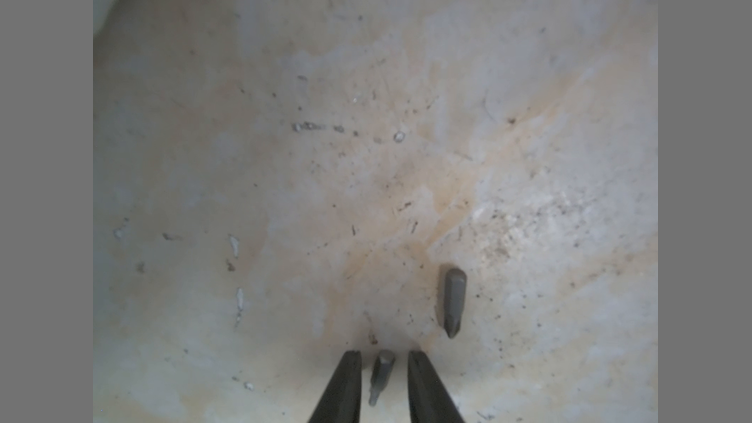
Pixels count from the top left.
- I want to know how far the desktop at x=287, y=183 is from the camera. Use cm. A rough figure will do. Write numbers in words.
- eight centimetres
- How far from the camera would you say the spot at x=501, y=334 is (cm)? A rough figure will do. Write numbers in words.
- eight centimetres
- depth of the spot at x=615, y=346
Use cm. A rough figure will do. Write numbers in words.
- eight centimetres
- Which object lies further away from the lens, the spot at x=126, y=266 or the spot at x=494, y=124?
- the spot at x=126, y=266
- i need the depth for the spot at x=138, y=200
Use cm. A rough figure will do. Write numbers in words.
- eight centimetres
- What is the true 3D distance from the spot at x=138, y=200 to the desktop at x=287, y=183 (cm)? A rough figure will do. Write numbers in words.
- six centimetres
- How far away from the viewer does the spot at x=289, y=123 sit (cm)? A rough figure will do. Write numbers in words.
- seven centimetres
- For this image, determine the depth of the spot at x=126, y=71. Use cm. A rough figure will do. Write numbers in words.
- seven centimetres
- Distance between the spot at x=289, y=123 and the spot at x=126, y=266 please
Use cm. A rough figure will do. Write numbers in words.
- nine centimetres
